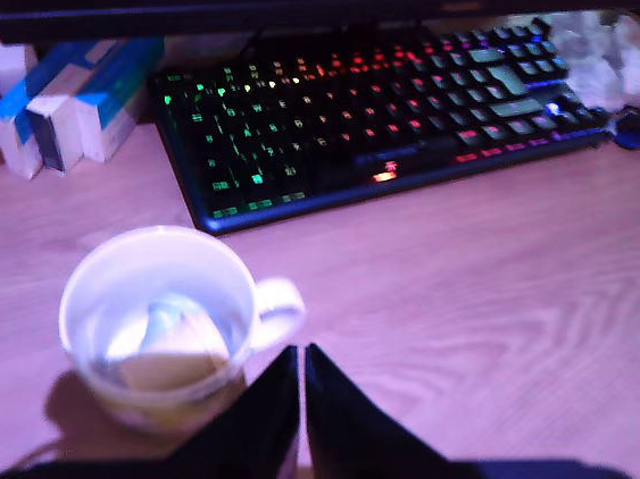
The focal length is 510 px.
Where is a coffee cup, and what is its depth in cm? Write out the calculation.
Pixel: (96, 283)
Edge pixels: (93, 390), (234, 252)
Size in pixels = sqrt((234 - 93)^2 + (390 - 252)^2) = 197 px
Real size ≈ 8.2 cm
Depth = focal length * real size / size in pixels = 510 * 8.2 / 197 = 21.2 cm
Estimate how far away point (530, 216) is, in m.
0.390
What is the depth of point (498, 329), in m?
0.328
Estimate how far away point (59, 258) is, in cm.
31.0
